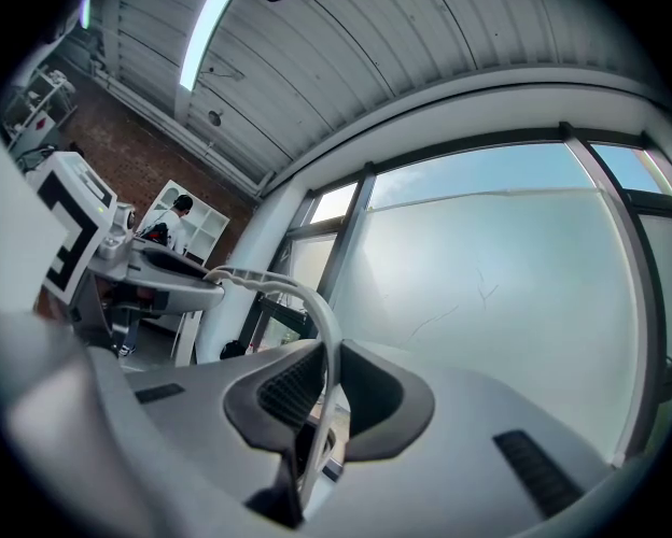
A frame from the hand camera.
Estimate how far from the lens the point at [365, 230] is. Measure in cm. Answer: 112.9 cm
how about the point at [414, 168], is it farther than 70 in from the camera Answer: No
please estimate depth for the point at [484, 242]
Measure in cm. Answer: 59.3 cm
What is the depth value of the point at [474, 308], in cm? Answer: 53.5 cm
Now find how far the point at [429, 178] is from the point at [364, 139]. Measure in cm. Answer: 63.5 cm
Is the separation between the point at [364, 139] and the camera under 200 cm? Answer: Yes
